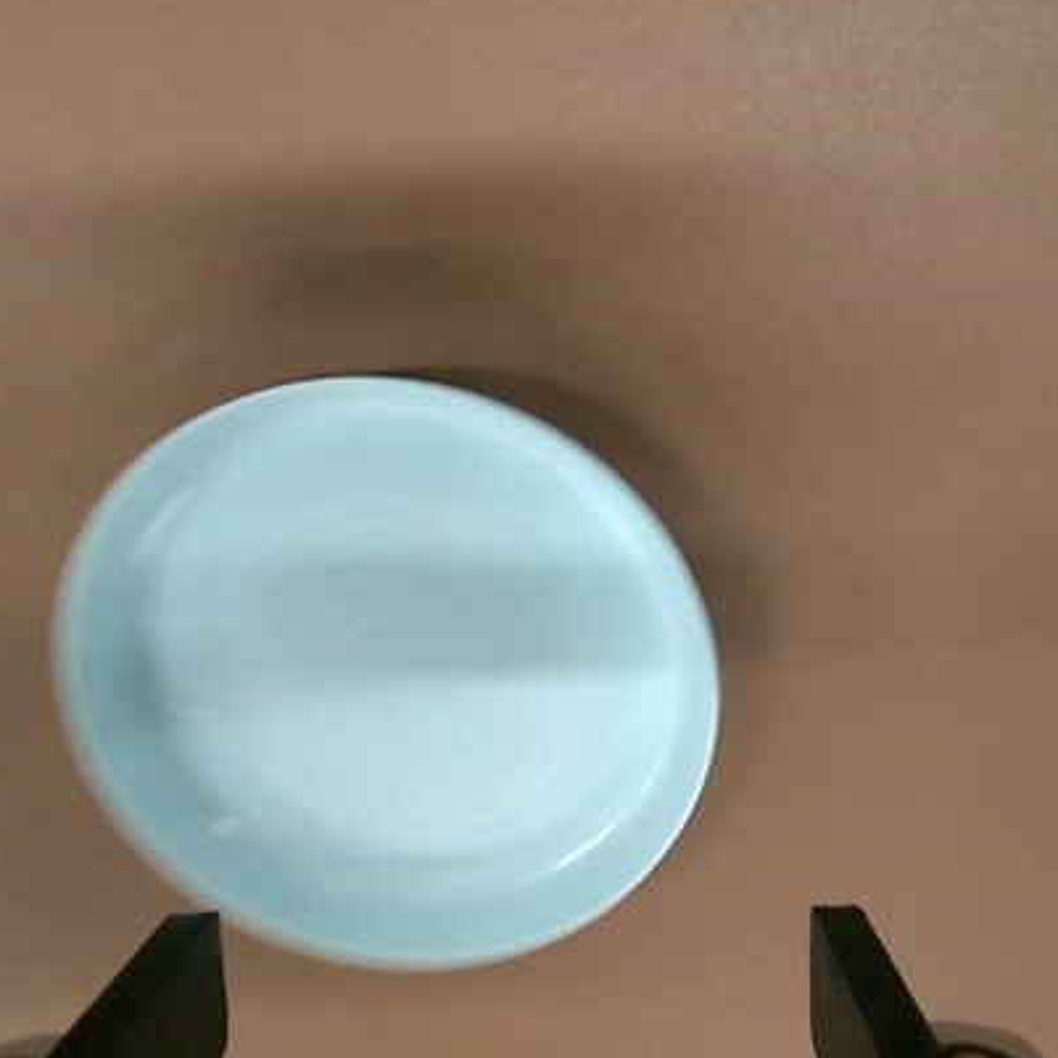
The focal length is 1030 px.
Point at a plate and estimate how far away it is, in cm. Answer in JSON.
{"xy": [386, 660], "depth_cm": 29.8}
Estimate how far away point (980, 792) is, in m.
0.30
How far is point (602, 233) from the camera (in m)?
0.25
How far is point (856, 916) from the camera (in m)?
0.14
